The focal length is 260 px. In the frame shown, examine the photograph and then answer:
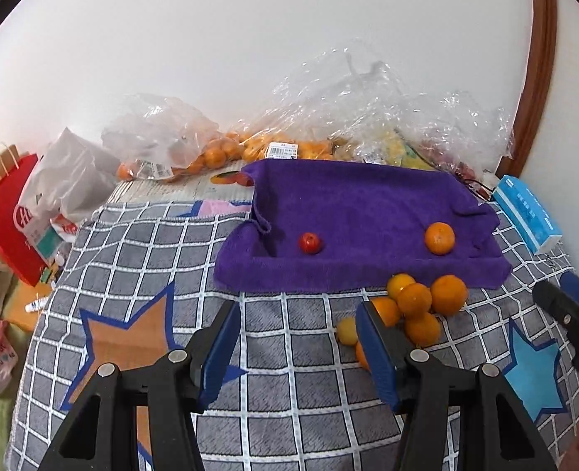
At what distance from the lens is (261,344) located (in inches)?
8.41

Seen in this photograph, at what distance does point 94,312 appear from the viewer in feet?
0.708

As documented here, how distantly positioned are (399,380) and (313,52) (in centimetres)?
50.2

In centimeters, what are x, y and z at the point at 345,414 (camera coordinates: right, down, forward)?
(4.4, 14.4, 16.5)

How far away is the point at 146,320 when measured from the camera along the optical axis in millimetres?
219

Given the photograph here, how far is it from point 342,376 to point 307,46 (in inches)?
19.93

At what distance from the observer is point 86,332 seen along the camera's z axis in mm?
196

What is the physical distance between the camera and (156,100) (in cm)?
27.9

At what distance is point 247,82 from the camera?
420mm

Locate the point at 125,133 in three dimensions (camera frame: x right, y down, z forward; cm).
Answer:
(-21.4, -13.4, 26.4)

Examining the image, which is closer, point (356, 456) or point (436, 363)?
point (436, 363)

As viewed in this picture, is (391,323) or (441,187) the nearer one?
(391,323)

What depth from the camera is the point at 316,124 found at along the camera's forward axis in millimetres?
426

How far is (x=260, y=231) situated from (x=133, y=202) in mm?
249

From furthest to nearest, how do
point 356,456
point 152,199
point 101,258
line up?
point 152,199 → point 101,258 → point 356,456

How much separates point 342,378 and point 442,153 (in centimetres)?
40.9

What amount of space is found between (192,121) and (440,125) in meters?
0.408

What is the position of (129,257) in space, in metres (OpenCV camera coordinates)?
(-0.202, 0.026, 0.275)

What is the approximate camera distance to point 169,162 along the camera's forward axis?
325 millimetres

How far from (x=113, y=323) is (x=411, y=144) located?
0.523 meters

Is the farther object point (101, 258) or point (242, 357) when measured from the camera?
point (101, 258)

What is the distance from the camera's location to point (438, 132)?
0.370 metres

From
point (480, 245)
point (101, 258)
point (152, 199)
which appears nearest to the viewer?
point (101, 258)
